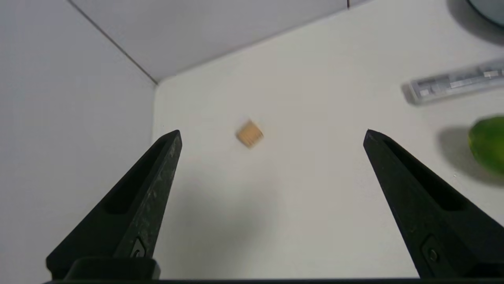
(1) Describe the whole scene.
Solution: Two dark gripper fingers reach in over a plain white surface with a small tan block lying between them. Along the right side are a rounded green object, a greyish elongated item and part of a dark rounded object, all partly cut off by the edge of the photo.
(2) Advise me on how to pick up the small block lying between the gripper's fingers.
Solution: Pinch it gently by opposite sides.
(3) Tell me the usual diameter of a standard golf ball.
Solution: A standard golf ball is about 43 millimetres in diameter.
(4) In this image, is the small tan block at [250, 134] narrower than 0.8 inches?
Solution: no
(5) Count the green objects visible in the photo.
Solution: There is one green object.
